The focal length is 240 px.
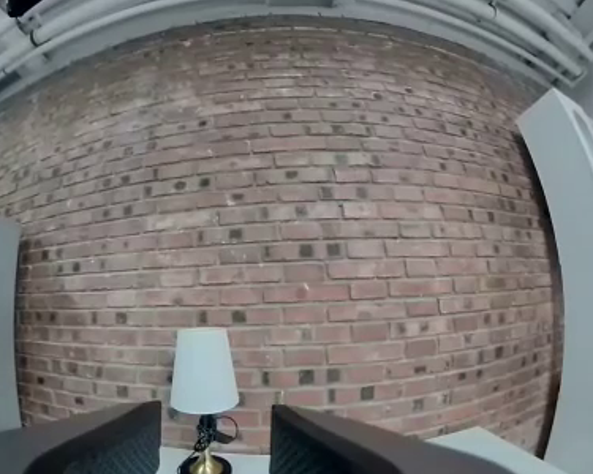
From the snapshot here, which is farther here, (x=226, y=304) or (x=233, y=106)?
(x=233, y=106)

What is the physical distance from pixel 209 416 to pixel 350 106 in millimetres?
1062

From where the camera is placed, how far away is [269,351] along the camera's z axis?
597mm

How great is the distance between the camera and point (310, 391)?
58.5 centimetres

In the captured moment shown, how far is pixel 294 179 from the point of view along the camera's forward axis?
754mm

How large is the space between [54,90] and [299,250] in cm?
145.0

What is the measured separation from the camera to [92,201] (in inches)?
24.82

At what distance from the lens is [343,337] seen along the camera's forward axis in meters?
0.644

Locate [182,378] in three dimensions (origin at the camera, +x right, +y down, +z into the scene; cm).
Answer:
(-22.0, 28.9, 39.3)

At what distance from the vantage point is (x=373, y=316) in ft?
2.217

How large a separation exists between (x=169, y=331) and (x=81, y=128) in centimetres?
91.4

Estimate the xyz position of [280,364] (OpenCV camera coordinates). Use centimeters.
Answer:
(-2.8, 33.9, 59.3)

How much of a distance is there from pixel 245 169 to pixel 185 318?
1.590 ft

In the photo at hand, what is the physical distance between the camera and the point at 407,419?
60.7 centimetres

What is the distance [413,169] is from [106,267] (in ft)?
3.469

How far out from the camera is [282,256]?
0.678 metres

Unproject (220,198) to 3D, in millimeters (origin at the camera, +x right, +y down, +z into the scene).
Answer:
(-220, -121, 699)

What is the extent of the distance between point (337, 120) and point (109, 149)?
81.5cm

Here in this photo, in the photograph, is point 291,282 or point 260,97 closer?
point 291,282

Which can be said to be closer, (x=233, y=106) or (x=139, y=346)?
(x=139, y=346)

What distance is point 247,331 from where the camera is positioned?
0.603 metres
